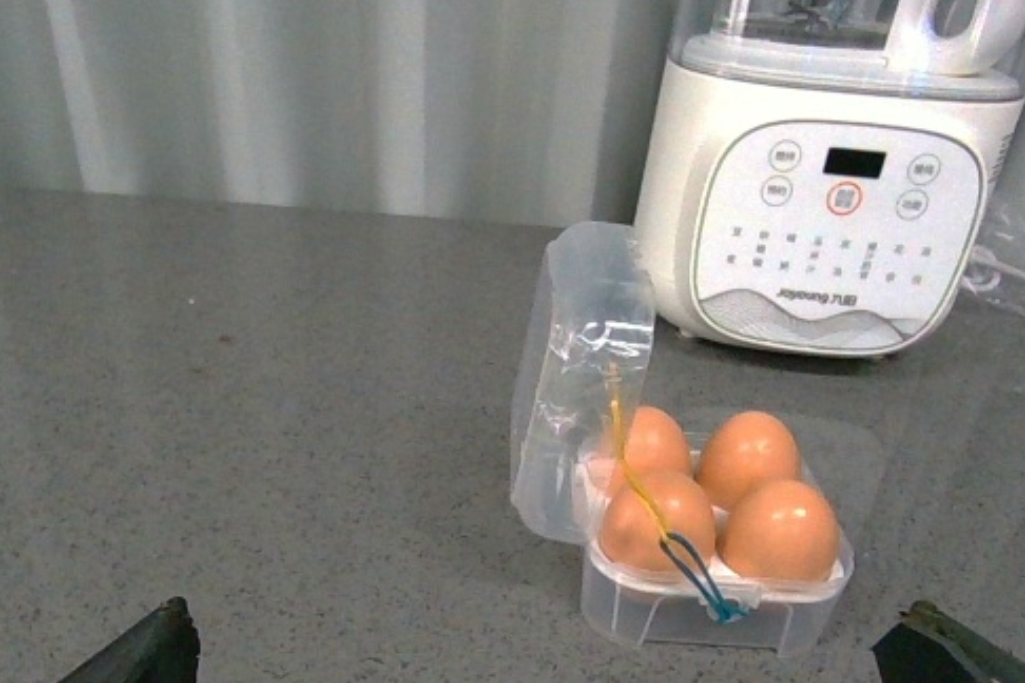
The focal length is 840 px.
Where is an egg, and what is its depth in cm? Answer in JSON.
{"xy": [781, 536], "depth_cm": 30.0}
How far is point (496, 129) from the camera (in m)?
0.725
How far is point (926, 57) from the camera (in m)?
0.475
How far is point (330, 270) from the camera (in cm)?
63.9
